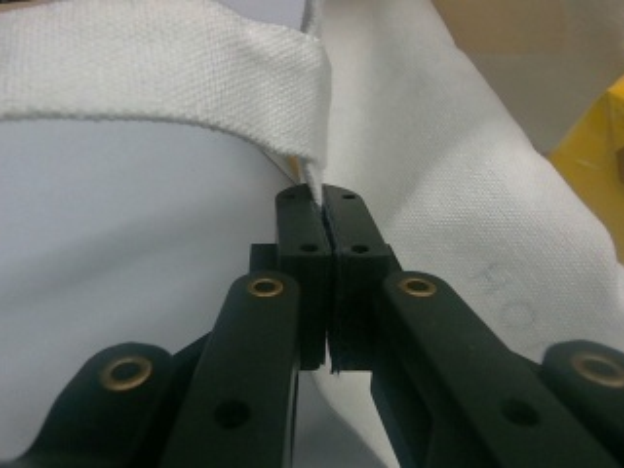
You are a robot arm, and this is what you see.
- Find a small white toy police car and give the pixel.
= can't see any small white toy police car
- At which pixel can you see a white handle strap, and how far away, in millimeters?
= x=98, y=67, 74 mm
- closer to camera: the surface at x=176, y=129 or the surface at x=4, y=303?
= surface at x=4, y=303
